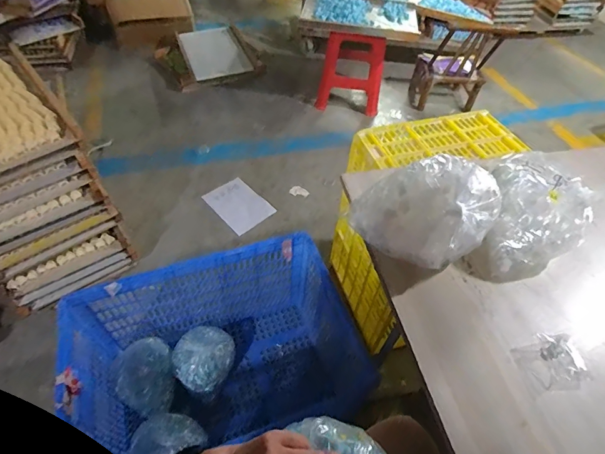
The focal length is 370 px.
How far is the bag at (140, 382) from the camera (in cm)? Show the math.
Edges: (146, 337), (146, 417)
True size ≈ 22.9 cm
Size in the image = 417 - 337 = 80 px
Distance = focal length · true size / size in the image = 370 · 22.9 / 80 = 105.9 cm
